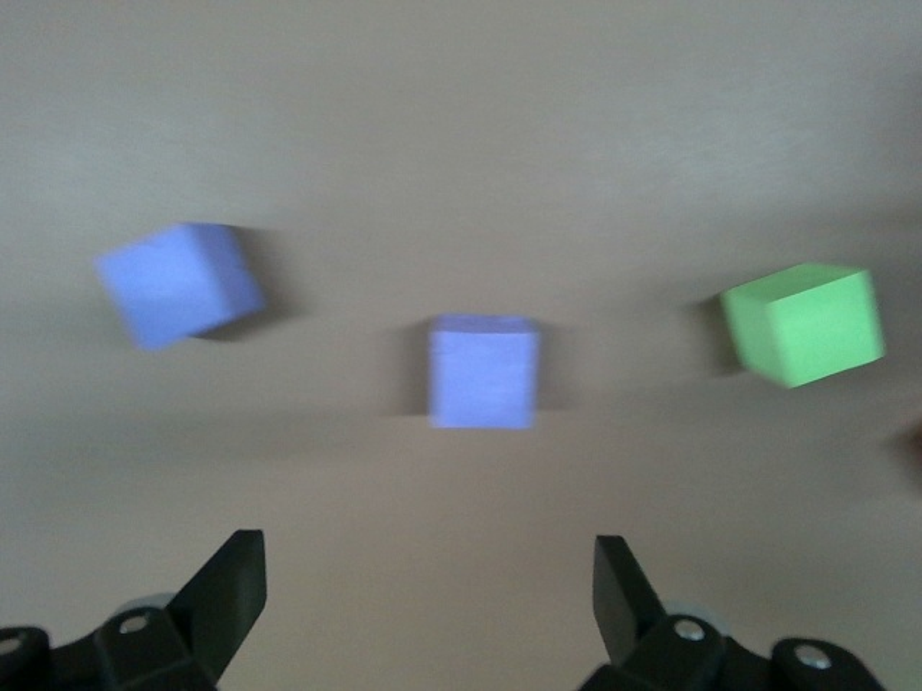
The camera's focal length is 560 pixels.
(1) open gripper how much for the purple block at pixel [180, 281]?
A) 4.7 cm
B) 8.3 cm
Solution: B
